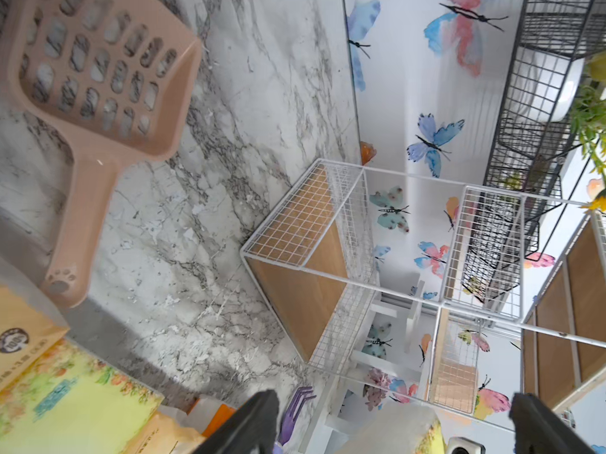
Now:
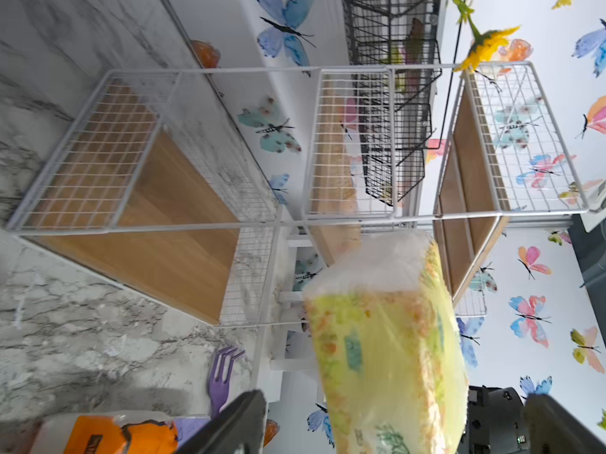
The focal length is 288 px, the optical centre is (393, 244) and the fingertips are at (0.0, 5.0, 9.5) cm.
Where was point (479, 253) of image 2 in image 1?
[589, 382]
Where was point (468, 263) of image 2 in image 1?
[571, 388]
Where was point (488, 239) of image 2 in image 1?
[604, 371]
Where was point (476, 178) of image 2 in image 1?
[593, 304]
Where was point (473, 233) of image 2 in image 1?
[581, 359]
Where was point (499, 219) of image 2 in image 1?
out of view
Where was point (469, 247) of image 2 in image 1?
[574, 372]
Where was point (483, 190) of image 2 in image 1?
[604, 320]
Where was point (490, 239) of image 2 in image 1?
out of view
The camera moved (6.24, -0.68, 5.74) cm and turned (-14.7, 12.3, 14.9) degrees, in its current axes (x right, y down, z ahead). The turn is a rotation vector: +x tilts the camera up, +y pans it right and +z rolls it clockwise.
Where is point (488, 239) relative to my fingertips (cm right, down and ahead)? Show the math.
In image 1: (604, 371)
Lens distortion: small
With the camera's turn undone = (604, 371) rotated by (14.7, -12.3, -14.9) degrees = (525, 241)
Parallax in x = 525 - 488 = 37 px
Pixels from centre = 525 - 393 = 132 px
Depth = (focal length * move right - pixels from centre * move ahead) / parallax = (288 * 6.24 - 132 * 5.74) / 37 = (1797.12 - 757.68) / 37 = 1039.44 / 37 = 28.1 cm
Right of the camera = (x - centre x) * depth / focal length = (488 - 393) * 28.1 / 288 = 9.3 cm
Down from the camera = (y - centre y) * depth / focal length = (239 - 244) * 28.1 / 288 = -0.5 cm
From the fingertips = (right, down, depth) - fingertips = (9.3, -0.5, 28.1) - (0.0, 5.0, 9.5) = (9.3, -5.5, 18.6) cm
Between the fingers? no
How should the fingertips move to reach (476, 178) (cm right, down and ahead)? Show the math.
In image 1: (593, 304)
Lens distortion: small
With the camera's turn undone = (593, 304) rotated by (14.7, -12.3, -14.9) degrees = (511, 187)
Parallax in x = 511 - 476 = 35 px
Pixels from centre = 511 - 393 = 118 px
Depth = (focal length * move right - pixels from centre * move ahead) / parallax = (288 * 6.24 - 118 * 5.74) / 35 = (1797.12 - 677.32) / 35 = 1119.8 / 35 = 32.0 cm
Right of the camera ≈ 9.2 cm
Down from the camera ≈ -6.8 cm
From the fingertips = (right, down, depth) - fingertips = (9.2, -6.8, 32.0) - (0.0, 5.0, 9.5) = (9.2, -11.8, 22.5) cm
Between the fingers? no
